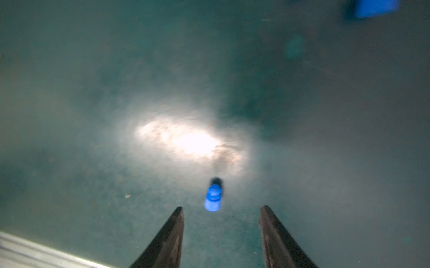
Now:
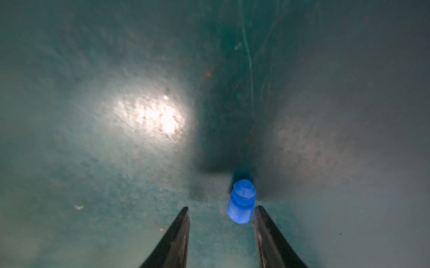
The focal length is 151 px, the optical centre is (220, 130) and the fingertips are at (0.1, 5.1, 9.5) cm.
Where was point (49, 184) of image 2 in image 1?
[115, 178]
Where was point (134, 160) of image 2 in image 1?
[166, 168]
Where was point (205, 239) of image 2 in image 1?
[204, 231]
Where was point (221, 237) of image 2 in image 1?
[215, 231]
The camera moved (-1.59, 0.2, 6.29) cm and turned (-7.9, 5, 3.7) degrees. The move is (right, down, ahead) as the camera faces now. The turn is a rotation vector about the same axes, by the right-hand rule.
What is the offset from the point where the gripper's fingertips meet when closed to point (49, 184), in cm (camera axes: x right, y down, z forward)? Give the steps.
In image 1: (115, 178)
Lens distortion: small
With the camera's turn undone = (115, 178) rotated by (7.9, -5, -3.7) degrees = (102, 165)
Shift in x = 102 - 49 = 53 px
Pixels from centre = 102 - 220 = -118 px
Depth = (focal length * move right - pixels from centre * move ahead) / shift = (151 * (-1.59) - (-118) * 6.29) / 53 = (-240.09 - (-742.22)) / 53 = 502.13 / 53 = 9.5 cm
Right of the camera: about -10.7 cm
Down from the camera: about 3.2 cm
From the fingertips = (right, down, depth) - fingertips = (-10.7, 3.2, 9.5) - (0.1, 5.1, 9.5) = (-10.8, -1.9, 0.0) cm
Would the fingertips close on that exact spot? no
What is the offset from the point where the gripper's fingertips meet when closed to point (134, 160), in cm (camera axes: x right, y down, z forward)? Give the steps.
In image 1: (166, 168)
Lens distortion: small
With the camera's turn undone = (166, 168) rotated by (7.9, -5, -3.7) degrees = (154, 151)
Shift in x = 154 - 134 = 20 px
Pixels from centre = 154 - 220 = -66 px
Depth = (focal length * move right - pixels from centre * move ahead) / shift = (151 * (-1.59) - (-66) * 6.29) / 20 = (-240.09 - (-415.14)) / 20 = 175.05 / 20 = 8.8 cm
Right of the camera = (x - centre x) * depth / focal length = (134 - 220) * 8.8 / 151 = -5.0 cm
Down from the camera = (y - centre y) * depth / focal length = (160 - 130) * 8.8 / 151 = 1.7 cm
From the fingertips = (right, down, depth) - fingertips = (-5.0, 1.7, 8.8) - (0.1, 5.1, 9.5) = (-5.1, -3.4, -0.7) cm
Would the fingertips close on that exact spot? no
